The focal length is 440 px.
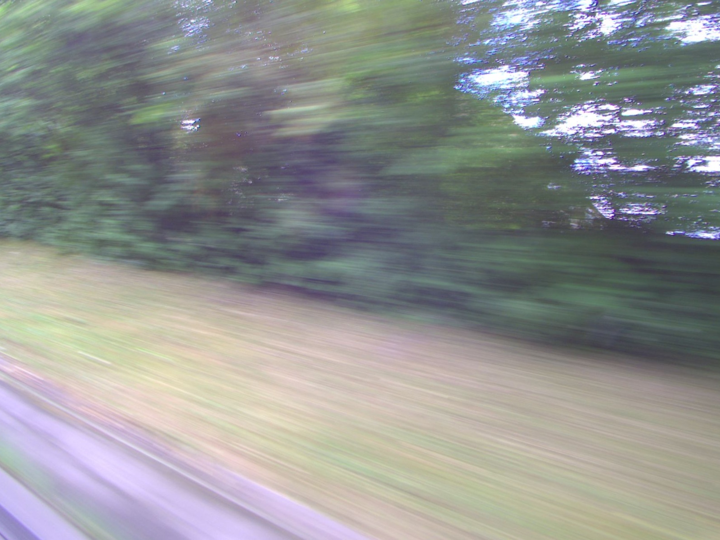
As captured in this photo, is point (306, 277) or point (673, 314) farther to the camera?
point (306, 277)

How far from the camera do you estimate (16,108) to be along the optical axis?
7.44 metres

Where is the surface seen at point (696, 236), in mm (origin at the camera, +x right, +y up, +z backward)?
(2789, 265, -3761)

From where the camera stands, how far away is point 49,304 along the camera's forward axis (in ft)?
22.0

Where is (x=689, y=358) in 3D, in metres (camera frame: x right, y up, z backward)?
(2.82, -0.74, -3.87)

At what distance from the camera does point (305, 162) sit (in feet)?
19.8

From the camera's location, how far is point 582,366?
389 cm

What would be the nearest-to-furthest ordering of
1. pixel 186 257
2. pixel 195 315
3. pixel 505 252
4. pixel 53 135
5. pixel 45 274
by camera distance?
pixel 505 252 → pixel 195 315 → pixel 186 257 → pixel 45 274 → pixel 53 135

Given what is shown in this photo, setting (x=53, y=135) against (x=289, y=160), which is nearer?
(x=289, y=160)

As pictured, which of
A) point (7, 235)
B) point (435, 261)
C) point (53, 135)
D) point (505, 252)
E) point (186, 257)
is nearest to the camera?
point (505, 252)

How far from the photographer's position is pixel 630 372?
3792 millimetres

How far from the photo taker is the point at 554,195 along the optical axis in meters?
3.64

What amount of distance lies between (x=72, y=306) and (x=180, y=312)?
80.8 inches

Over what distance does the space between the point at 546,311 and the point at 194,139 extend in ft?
14.5

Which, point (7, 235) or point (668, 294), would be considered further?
point (7, 235)

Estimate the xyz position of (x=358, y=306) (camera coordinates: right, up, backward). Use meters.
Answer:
(-0.02, -0.43, -5.40)

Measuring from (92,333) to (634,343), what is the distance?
593 centimetres

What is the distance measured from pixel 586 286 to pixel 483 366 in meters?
1.11

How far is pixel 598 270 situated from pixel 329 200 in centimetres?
318

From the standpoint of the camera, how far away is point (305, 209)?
588 centimetres

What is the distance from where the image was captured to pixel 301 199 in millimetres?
5567

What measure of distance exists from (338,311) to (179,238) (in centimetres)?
347

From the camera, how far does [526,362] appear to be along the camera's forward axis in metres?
4.03
